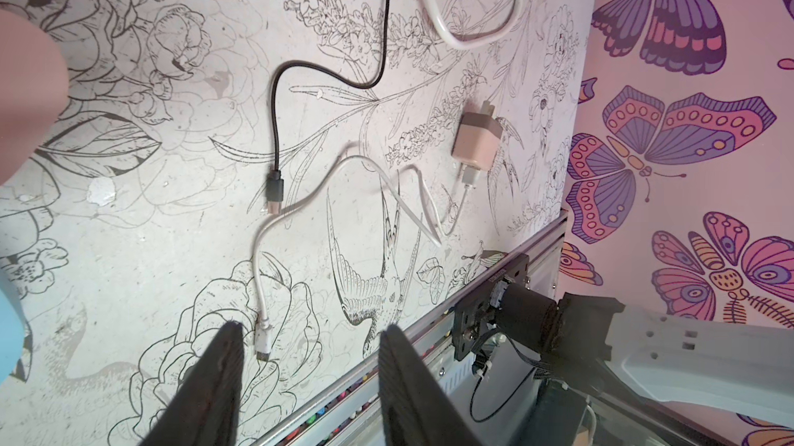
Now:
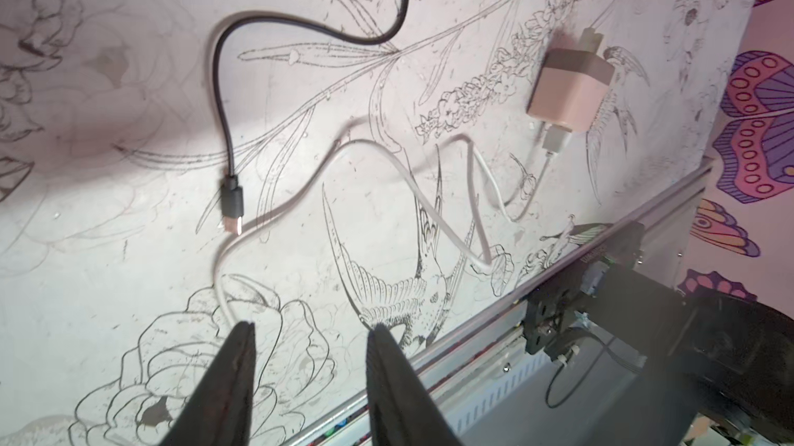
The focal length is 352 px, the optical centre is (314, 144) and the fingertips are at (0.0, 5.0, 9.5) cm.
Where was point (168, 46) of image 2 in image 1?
[252, 75]
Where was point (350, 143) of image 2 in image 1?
[349, 158]
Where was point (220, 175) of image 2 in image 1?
[267, 170]
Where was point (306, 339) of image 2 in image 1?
[305, 320]
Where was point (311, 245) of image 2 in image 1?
[316, 236]
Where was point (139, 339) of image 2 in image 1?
[195, 298]
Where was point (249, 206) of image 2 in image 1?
[285, 195]
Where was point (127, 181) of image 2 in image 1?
[212, 165]
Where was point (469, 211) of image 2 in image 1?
[416, 226]
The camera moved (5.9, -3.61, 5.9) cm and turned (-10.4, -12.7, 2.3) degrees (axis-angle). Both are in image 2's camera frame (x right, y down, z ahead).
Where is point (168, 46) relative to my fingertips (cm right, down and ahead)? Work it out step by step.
Match in image 1: (252, 75)
Lens distortion: small
With the camera's turn undone = (252, 75) rotated by (10.4, 12.7, -2.3) degrees = (326, 8)
Shift in x = 326 - 168 = 158 px
Pixels from centre = 326 - 314 = 12 px
Depth = (focal length · move right - pixels from centre · move ahead) / shift = (352 · 5.9 - 12 · 5.9) / 158 = (2076.8 - 70.8) / 158 = 2006 / 158 = 12.7 cm
Right of the camera ≈ -5.2 cm
Down from the camera ≈ -3.3 cm
From the fingertips = (right, down, depth) - fingertips = (-5.2, -3.3, 12.7) - (0.0, 5.0, 9.5) = (-5.2, -8.3, 3.2) cm
Between the fingers? no
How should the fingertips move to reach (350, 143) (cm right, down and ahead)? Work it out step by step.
Match in image 1: (349, 158)
Lens distortion: small
With the camera's turn undone = (349, 158) rotated by (10.4, 12.7, -2.3) degrees = (431, 89)
Shift in x = 431 - 350 = 81 px
Pixels from centre = 431 - 314 = 117 px
Depth = (focal length · move right - pixels from centre · move ahead) / shift = (352 · 5.9 - 117 · 5.9) / 81 = (2076.8 - 690.3) / 81 = 1386.5 / 81 = 17.1 cm
Right of the camera = (x - centre x) · depth / focal length = (350 - 314) · 17.1 / 352 = 1.7 cm
Down from the camera = (y - centre y) · depth / focal length = (143 - 144) · 17.1 / 352 = 0.0 cm
From the fingertips = (right, down, depth) - fingertips = (1.7, 0.0, 17.1) - (0.0, 5.0, 9.5) = (1.7, -5.0, 7.6) cm
Between the fingers? no
